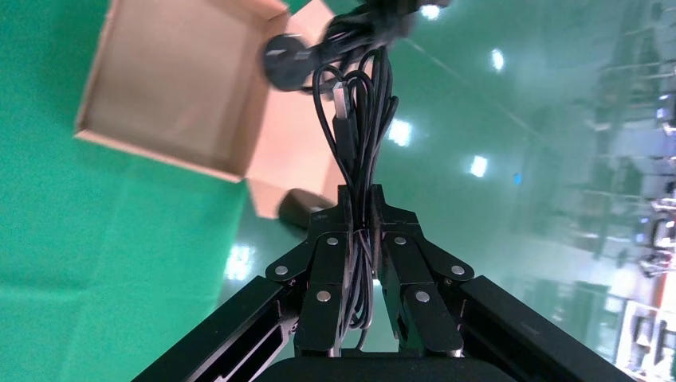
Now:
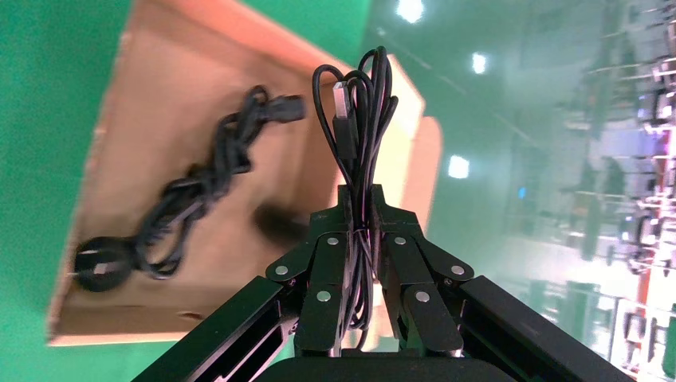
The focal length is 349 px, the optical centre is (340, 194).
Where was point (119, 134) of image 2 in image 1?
[121, 37]
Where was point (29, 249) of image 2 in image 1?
[63, 101]
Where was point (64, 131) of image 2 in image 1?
[86, 30]
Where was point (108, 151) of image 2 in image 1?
[114, 47]
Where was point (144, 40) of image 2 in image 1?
out of view
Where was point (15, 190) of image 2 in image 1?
[56, 62]
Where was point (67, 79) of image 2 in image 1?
out of view
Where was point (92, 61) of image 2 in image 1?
out of view
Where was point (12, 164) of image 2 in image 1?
[54, 45]
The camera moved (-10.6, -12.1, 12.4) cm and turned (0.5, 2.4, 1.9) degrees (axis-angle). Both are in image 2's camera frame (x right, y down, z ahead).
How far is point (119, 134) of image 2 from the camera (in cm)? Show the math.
In image 1: (121, 37)
Lens distortion: small
Corrected for the turn = (121, 37) rotated by (-0.5, -2.4, -1.9) degrees = (96, 44)
Parallax in y = 44 - 134 = -90 px
Pixels from centre = 44 - 194 = -150 px
Depth = (focal length · move down - pixels from centre · move ahead) / parallax = (349 · (-12.1) - (-150) · 12.4) / (-90) = (-4222.9 - (-1860)) / (-90) = -2362.9 / (-90) = 26.3 cm
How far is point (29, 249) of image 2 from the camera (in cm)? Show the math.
In image 1: (63, 101)
Lens distortion: small
Corrected for the turn = (63, 101) rotated by (-0.5, -2.4, -1.9) degrees = (36, 111)
Parallax in y = 111 - 249 = -138 px
Pixels from centre = 111 - 194 = -83 px
Depth = (focal length · move down - pixels from centre · move ahead) / parallax = (349 · (-12.1) - (-83) · 12.4) / (-138) = (-4222.9 - (-1029.2)) / (-138) = -3193.7 / (-138) = 23.1 cm
